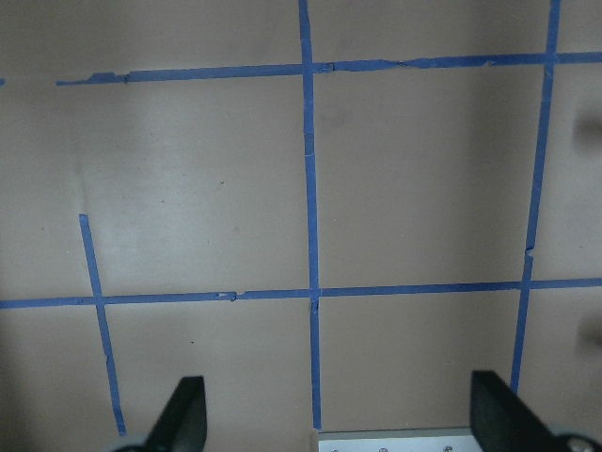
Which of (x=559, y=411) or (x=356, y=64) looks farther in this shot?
(x=559, y=411)

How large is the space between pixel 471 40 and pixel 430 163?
123mm

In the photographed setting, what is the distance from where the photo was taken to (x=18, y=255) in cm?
48.0

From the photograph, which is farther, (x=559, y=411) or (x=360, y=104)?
(x=559, y=411)

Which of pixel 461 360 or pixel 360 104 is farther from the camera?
pixel 461 360

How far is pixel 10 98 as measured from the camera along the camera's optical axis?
0.433 metres

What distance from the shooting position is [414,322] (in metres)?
0.505

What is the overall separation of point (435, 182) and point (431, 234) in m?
0.058

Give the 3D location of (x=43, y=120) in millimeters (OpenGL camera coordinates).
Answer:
(-266, 104, -439)

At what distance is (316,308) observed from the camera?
49.9 cm

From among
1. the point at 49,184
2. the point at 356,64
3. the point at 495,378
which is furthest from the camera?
the point at 49,184

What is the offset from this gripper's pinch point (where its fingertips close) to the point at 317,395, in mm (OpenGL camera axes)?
(3, -150, -373)

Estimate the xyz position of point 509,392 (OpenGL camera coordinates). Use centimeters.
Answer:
(6.0, -5.0, -12.7)

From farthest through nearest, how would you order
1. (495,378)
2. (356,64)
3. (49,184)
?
(49,184) > (356,64) > (495,378)

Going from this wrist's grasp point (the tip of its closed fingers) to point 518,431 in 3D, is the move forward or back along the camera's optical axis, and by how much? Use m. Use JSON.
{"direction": "back", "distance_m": 0.047}

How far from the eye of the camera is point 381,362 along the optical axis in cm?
52.0

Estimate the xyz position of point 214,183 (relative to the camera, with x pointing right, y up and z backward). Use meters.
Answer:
(-0.096, 0.042, -0.459)

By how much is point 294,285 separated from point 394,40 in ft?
0.905

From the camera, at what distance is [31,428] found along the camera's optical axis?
0.546 metres

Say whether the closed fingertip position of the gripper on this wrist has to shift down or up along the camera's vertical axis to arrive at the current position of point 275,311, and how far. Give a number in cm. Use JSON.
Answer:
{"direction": "down", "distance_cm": 4.1}

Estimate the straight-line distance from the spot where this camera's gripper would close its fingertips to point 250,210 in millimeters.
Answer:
324

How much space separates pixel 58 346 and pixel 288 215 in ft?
1.039

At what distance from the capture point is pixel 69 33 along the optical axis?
0.417 metres

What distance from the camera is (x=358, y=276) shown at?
489 mm

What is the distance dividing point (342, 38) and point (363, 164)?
0.124 meters

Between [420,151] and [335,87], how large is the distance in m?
0.110

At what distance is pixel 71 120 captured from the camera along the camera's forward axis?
43.9 cm
